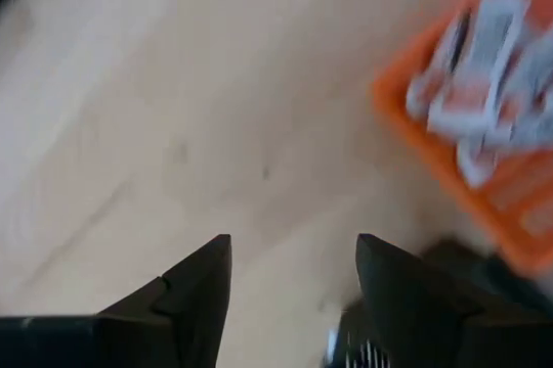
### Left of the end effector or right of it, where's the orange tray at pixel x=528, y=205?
Should be right.

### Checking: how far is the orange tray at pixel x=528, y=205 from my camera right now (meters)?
The camera is 0.162 meters from the orange tray at pixel x=528, y=205.

